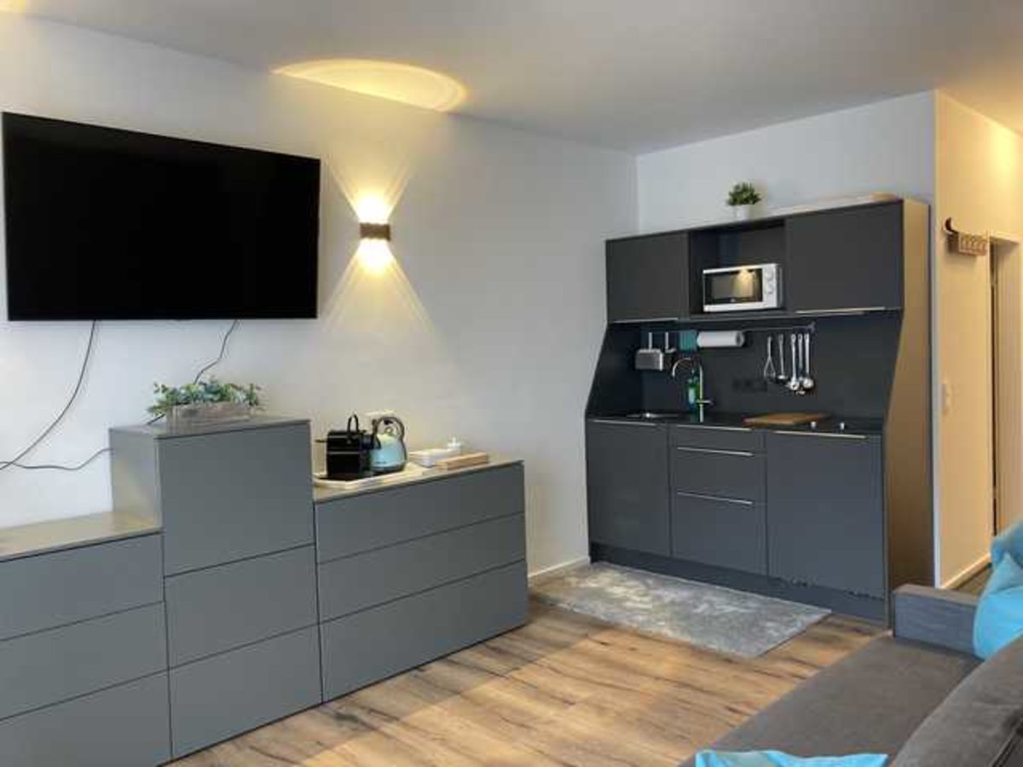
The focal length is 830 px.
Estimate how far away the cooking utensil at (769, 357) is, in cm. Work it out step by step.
Edges: (770, 334), (769, 382)
Actual size ≈ 28.3 cm
Size in the image = √((770 − 769)² + (382 − 334)²) = 48 px
Depth = focal length × actual size ÷ size in the image = 830 × 28.3 ÷ 48 = 489.4 cm
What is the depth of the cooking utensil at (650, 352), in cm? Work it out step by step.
Edges: (649, 331), (649, 371)
Actual size ≈ 26.1 cm
Size in the image = 371 − 331 = 40 px
Depth = focal length × actual size ÷ size in the image = 830 × 26.1 ÷ 40 = 541.6 cm
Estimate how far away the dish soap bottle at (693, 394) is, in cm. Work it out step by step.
Edges: (694, 372), (694, 411)
Actual size ≈ 24.3 cm
Size in the image = 411 − 372 = 39 px
Depth = focal length × actual size ÷ size in the image = 830 × 24.3 ÷ 39 = 517.2 cm
